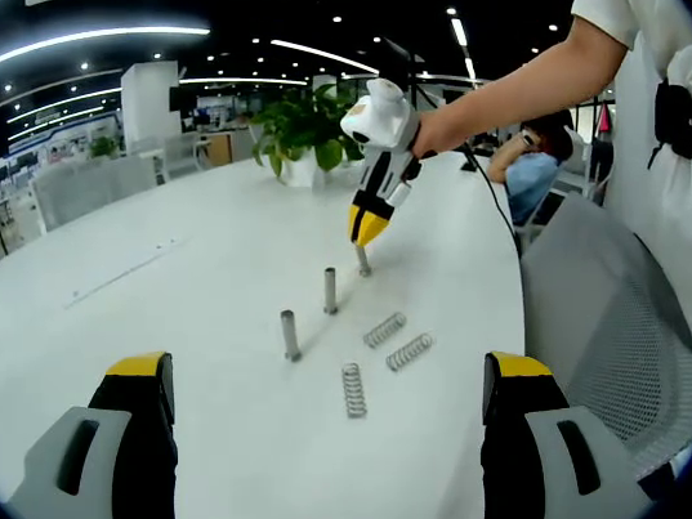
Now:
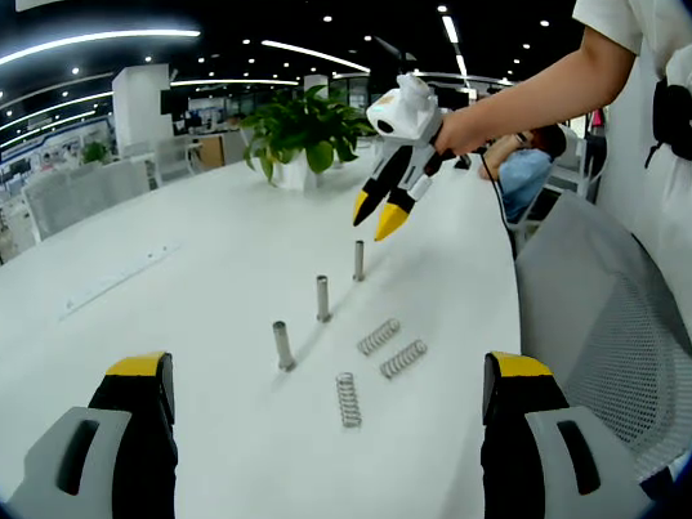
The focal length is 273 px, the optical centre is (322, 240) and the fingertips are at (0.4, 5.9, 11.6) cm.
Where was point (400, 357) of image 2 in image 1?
[405, 350]
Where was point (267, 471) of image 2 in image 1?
[270, 461]
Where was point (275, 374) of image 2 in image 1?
[281, 364]
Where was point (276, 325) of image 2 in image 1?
[284, 313]
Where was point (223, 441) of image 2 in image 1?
[227, 429]
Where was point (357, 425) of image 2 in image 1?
[362, 416]
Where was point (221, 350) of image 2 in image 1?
[226, 340]
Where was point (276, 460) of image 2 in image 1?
[280, 449]
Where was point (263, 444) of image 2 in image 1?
[268, 434]
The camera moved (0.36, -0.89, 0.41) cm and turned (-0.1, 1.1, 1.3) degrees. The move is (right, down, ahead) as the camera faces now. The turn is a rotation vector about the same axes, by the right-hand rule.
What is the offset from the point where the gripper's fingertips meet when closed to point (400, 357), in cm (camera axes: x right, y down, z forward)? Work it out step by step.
Same point in image 1: (405, 350)
Lens distortion: too large to triangulate
Depth by eye: about 25.2 cm
Right of the camera: about 7.9 cm
Down from the camera: about 11.9 cm
From the fingertips = (right, down, depth) - fingertips = (7.9, 11.9, 25.2) - (0.4, 5.9, 11.6) = (7.5, 6.0, 13.6) cm
Between the fingers? no
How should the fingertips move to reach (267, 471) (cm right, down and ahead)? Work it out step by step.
Same point in image 1: (270, 461)
Lens distortion: too large to triangulate
Depth by eye: about 14.9 cm
Right of the camera: about -4.2 cm
Down from the camera: about 17.7 cm
From the fingertips = (right, down, depth) - fingertips = (-4.2, 17.7, 14.9) - (0.4, 5.9, 11.6) = (-4.6, 11.8, 3.3) cm
Between the fingers? no
